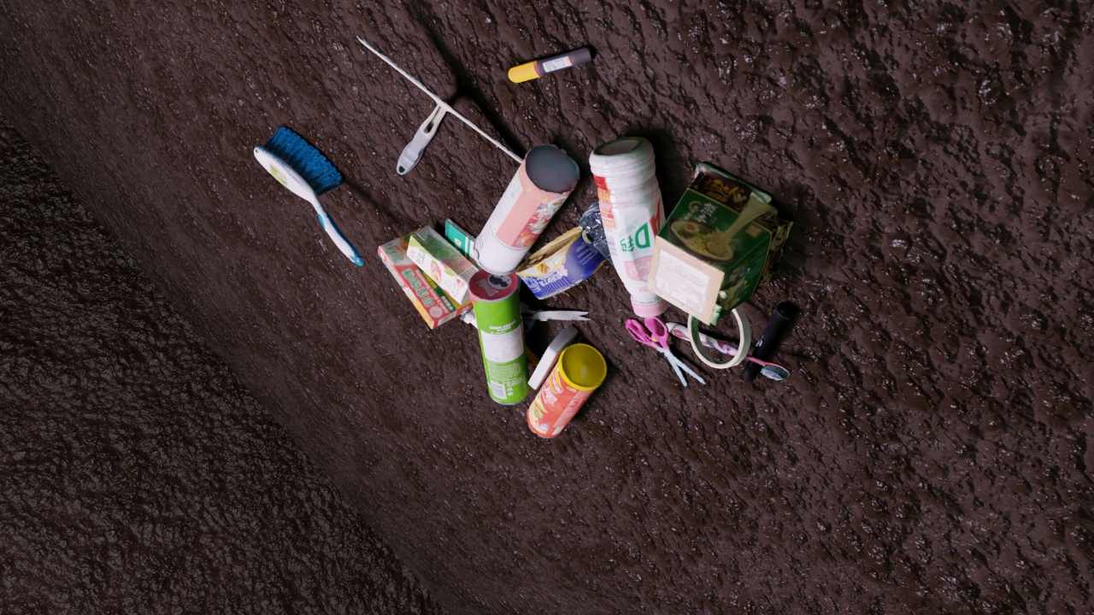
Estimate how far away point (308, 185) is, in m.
1.272
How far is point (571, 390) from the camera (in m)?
1.161
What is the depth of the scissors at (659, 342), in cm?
101.1
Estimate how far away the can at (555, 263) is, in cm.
99.6
